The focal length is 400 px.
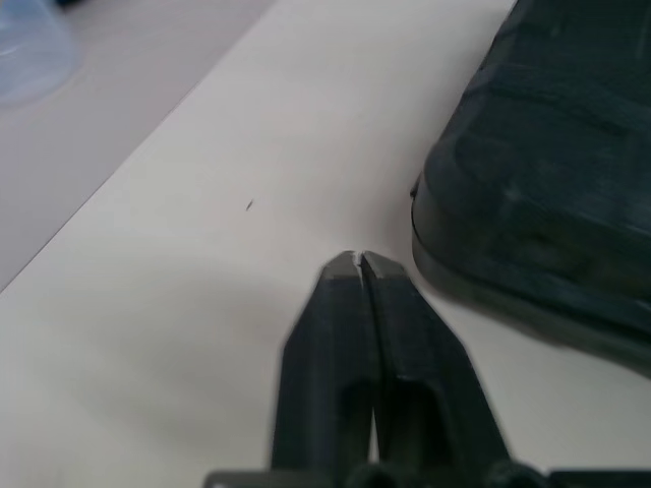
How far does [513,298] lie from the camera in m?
0.148

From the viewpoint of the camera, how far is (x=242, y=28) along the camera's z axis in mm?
314

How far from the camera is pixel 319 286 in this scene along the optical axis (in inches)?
2.93

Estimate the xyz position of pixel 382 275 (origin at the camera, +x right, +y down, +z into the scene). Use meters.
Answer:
(0.011, 0.006, 0.077)

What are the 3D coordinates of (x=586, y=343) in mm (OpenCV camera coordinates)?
(96, 36, 146)

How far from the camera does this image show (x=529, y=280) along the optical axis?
145 millimetres

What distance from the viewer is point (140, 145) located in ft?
0.810

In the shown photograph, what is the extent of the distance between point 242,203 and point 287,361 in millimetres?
147

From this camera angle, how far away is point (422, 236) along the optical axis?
0.544ft

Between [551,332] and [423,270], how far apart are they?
53mm

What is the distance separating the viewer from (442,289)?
0.164m

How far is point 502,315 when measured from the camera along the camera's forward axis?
157mm

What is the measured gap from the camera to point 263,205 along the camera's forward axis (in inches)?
7.68

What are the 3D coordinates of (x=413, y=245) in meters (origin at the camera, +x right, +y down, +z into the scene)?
(0.037, 0.000, 0.172)
